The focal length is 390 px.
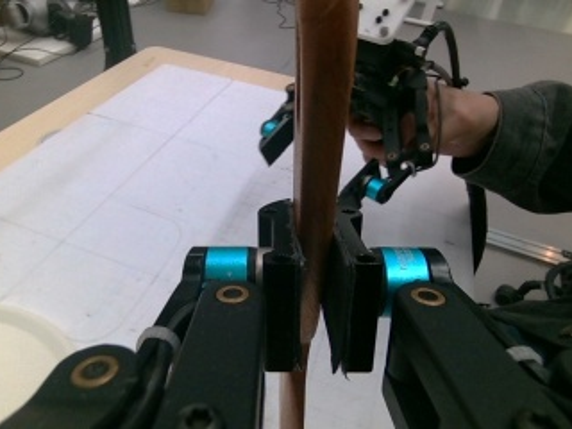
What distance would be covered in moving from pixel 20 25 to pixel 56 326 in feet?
7.971

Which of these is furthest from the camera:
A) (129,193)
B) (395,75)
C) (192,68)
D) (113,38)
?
(113,38)

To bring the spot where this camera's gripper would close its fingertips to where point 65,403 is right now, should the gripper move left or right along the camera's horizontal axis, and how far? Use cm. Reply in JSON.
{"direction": "left", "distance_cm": 3.3}

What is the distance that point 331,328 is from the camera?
0.300ft

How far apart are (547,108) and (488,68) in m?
2.715

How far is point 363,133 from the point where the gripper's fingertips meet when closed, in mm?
240

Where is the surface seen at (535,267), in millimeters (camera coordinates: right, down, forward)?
(845, 179, 1349)

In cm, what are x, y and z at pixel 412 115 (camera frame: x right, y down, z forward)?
(9.5, -7.5, 29.6)

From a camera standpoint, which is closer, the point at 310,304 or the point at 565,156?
the point at 310,304

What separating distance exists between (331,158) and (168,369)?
0.048m

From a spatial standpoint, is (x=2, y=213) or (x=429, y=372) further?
(x=2, y=213)

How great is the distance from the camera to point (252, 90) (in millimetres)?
617

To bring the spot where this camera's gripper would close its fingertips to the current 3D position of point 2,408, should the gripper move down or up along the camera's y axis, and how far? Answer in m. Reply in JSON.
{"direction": "down", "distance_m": 0.116}

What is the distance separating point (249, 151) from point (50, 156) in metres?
0.234

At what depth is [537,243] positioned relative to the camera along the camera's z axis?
1.424 metres

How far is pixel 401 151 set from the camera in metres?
0.294

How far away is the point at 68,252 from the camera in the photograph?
343 mm

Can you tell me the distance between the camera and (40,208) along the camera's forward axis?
378mm

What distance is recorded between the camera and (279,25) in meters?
2.821

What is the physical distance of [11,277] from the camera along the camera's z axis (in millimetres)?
317

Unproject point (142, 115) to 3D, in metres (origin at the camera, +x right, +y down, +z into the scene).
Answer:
(-0.199, -0.137, 0.526)

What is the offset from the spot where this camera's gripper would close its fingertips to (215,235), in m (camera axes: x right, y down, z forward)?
(-0.074, 0.013, 0.268)

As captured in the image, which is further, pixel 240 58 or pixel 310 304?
pixel 240 58

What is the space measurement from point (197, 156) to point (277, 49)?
2243 mm

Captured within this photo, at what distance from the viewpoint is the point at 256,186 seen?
0.442 meters

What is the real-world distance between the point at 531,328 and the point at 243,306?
46.7 centimetres

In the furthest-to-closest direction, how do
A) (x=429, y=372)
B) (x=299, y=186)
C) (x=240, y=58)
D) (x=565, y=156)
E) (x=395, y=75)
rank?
(x=240, y=58), (x=565, y=156), (x=395, y=75), (x=299, y=186), (x=429, y=372)
